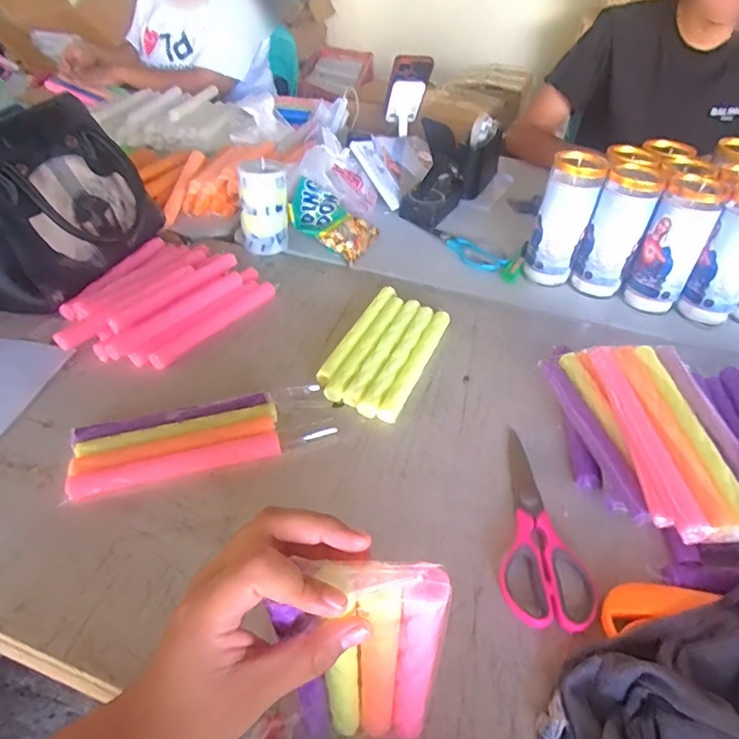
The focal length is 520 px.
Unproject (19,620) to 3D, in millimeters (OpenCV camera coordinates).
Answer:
(-279, 200, 415)

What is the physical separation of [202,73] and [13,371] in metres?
1.02

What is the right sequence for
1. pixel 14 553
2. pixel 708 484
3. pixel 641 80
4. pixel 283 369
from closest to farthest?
1. pixel 708 484
2. pixel 14 553
3. pixel 283 369
4. pixel 641 80

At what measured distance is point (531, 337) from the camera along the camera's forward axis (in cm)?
69.4

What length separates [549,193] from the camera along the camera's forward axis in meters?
0.72

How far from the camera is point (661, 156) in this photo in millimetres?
749

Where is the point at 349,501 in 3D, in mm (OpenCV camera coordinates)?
(-19, 125, 491)

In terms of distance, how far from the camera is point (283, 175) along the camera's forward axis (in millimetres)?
770

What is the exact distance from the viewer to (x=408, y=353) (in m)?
0.63

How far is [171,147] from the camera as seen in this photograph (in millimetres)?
1082

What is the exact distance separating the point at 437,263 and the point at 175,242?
1.332 ft

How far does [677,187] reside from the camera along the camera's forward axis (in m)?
0.66

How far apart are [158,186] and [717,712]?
1016mm

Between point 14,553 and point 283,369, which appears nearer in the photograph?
point 14,553

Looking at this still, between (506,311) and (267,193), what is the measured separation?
1.262ft

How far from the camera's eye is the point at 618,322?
2.378 feet

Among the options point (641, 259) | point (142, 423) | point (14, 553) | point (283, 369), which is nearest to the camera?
point (14, 553)

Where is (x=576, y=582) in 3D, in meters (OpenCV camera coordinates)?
(0.173, 0.178, 0.437)

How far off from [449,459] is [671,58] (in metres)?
0.96

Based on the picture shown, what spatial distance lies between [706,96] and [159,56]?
128.4 cm

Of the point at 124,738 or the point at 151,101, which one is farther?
the point at 151,101

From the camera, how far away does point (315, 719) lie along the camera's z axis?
365 millimetres

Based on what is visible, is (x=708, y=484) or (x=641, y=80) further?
(x=641, y=80)
